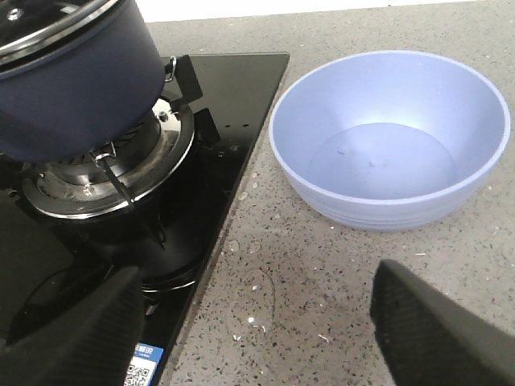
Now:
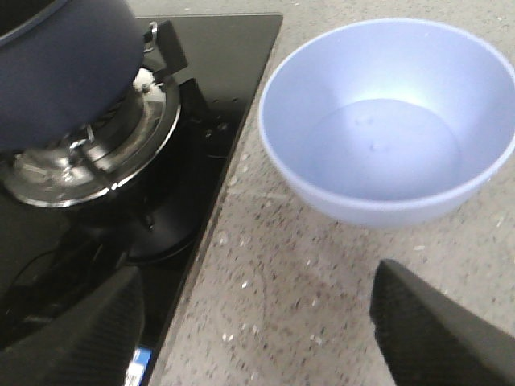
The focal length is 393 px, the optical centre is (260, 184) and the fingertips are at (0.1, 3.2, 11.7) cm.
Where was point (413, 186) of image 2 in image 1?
[411, 191]
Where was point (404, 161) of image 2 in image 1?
[403, 175]
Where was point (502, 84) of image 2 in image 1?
[490, 105]
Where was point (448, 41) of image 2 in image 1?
[440, 69]
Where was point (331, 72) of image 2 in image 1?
[335, 97]
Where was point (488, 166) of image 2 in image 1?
[481, 165]
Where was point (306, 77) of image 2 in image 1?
[312, 101]
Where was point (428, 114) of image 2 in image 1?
[424, 135]
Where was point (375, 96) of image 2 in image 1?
[375, 120]
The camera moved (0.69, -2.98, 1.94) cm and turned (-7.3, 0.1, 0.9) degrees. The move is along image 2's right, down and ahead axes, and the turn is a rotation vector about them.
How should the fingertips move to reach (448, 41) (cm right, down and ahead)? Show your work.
Same point in image 1: (440, 69)
Lens distortion: small
Corrected for the turn = (440, 69) rotated by (7.3, -0.1, -0.9) degrees = (445, 9)
Parallax in y = 9 - 41 = -32 px
Pixels from centre = 9 - 184 = -175 px
Depth = (focal length × move down - pixels from centre × move ahead) / parallax = (393 × (-2.98) - (-175) × 1.94) / (-32) = (-1171.14 - (-339.5)) / (-32) = -831.64 / (-32) = 26.0 cm
Right of the camera ≈ 12.3 cm
Down from the camera ≈ -9.3 cm
From the fingertips = (right, down, depth) - fingertips = (12.3, -9.3, 26.0) - (0.1, 3.2, 11.7) = (12.2, -12.5, 14.3) cm
If I closed now, would that point be between the fingertips? no
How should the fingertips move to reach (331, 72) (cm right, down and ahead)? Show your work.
Same point in image 1: (335, 97)
Lens distortion: small
Corrected for the turn = (335, 97) rotated by (7.3, -0.1, -0.9) degrees = (335, 41)
Parallax in y = 41 - 72 = -31 px
Pixels from centre = 41 - 184 = -143 px
Depth = (focal length × move down - pixels from centre × move ahead) / parallax = (393 × (-2.98) - (-143) × 1.94) / (-31) = (-1171.14 - (-277.42)) / (-31) = -893.72 / (-31) = 28.8 cm
Right of the camera = (x - centre x) × depth / focal length = (331 - 260) × 28.8 / 393 = 5.2 cm
Down from the camera = (y - centre y) × depth / focal length = (72 - 184) × 28.8 / 393 = -8.2 cm
From the fingertips = (right, down, depth) - fingertips = (5.2, -8.2, 28.8) - (0.1, 3.2, 11.7) = (5.1, -11.4, 17.1) cm
If I closed now, would that point be between the fingertips? no
